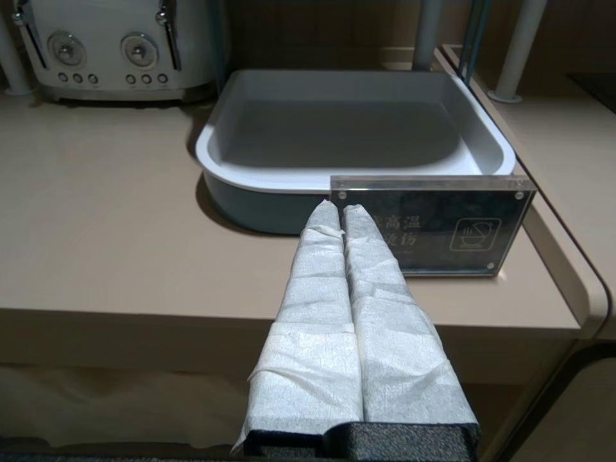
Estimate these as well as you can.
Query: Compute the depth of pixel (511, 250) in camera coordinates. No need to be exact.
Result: Roughly 36 cm.
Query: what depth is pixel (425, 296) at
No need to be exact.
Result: Approximately 32 cm.
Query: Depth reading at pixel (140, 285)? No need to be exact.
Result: It's about 33 cm away.
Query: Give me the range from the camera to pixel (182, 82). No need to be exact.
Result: Estimated at 58 cm.
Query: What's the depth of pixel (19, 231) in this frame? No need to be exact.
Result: The depth is 38 cm.
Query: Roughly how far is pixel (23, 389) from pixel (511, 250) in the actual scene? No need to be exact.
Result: They're about 50 cm apart.
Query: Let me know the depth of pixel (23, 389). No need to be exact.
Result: Close to 42 cm.
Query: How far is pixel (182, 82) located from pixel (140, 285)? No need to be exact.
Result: They're about 36 cm apart.
